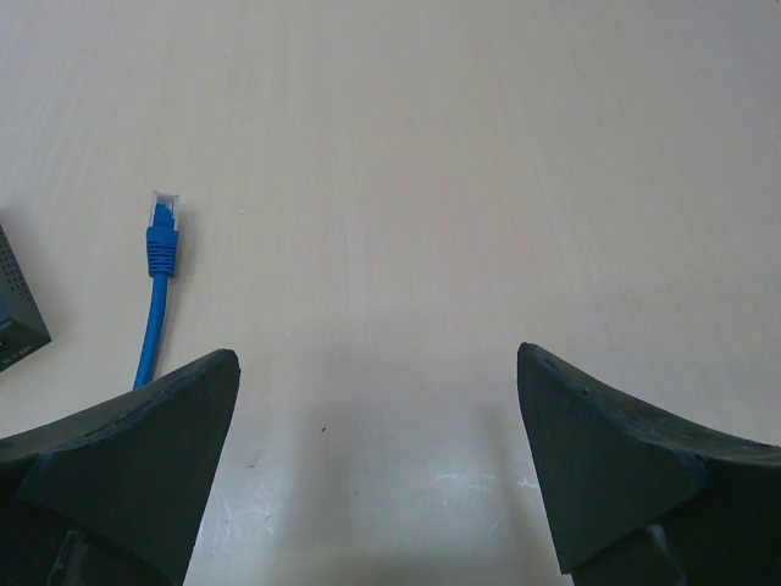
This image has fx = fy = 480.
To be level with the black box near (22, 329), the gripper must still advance 3.9 cm.
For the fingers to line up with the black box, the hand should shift 15.2 cm to the left.
